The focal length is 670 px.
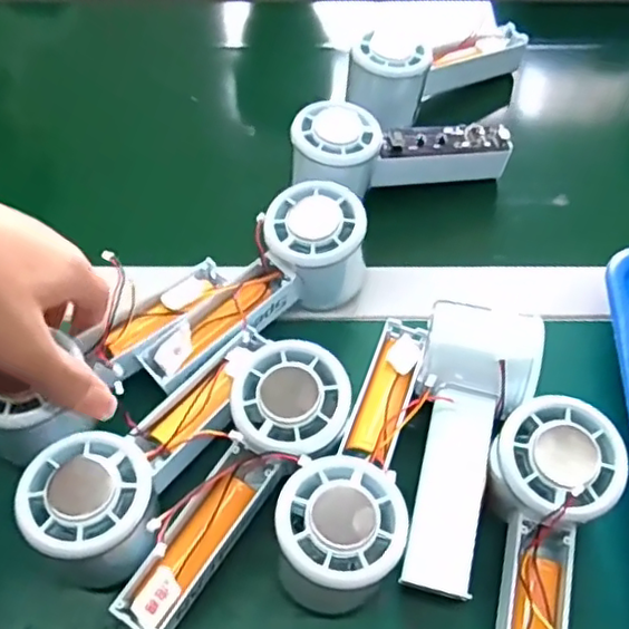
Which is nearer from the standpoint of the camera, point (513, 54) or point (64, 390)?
point (64, 390)

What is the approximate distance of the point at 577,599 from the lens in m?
0.340

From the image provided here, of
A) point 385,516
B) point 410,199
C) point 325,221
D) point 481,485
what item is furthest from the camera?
point 410,199

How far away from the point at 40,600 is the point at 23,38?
2.877 feet

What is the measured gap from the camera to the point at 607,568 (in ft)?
1.102

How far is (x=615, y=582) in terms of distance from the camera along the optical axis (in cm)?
33.1

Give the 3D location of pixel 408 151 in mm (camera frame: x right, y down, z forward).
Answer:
(63, -110, 448)

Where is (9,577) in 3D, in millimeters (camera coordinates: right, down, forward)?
(-153, 132, 336)

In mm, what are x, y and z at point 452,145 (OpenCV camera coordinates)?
(94, -115, 454)

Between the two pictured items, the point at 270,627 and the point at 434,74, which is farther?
the point at 434,74

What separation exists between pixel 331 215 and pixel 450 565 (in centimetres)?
19.5

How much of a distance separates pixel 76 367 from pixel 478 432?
197 mm

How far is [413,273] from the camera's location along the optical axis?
16.76 inches

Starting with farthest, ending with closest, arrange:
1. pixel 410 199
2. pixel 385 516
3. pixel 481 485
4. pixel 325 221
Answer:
1. pixel 410 199
2. pixel 325 221
3. pixel 481 485
4. pixel 385 516

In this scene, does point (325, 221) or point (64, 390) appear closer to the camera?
point (64, 390)

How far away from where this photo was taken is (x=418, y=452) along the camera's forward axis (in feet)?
1.138

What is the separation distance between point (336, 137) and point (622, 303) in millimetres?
200

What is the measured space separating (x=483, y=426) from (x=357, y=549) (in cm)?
9.6

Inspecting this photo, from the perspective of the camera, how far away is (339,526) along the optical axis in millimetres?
286

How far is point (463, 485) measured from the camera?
32.9cm

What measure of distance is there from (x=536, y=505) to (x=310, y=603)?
4.65 inches

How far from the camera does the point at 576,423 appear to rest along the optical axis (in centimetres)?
31.4

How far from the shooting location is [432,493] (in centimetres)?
33.2
